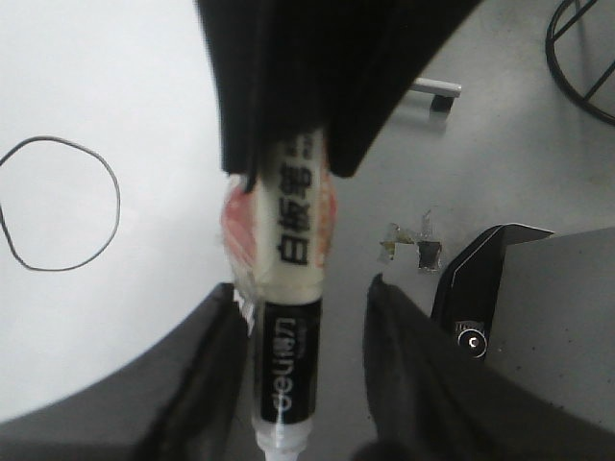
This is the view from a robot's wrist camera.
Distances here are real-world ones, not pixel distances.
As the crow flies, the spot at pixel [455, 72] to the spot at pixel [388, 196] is 41.7 centimetres.
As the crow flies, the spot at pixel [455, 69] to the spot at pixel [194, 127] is 110.1 centimetres.
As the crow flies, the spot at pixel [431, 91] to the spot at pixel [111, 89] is 102.9 centimetres.
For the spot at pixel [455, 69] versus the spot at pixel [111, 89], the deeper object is the spot at pixel [455, 69].
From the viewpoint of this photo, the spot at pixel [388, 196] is 114.7 centimetres away.
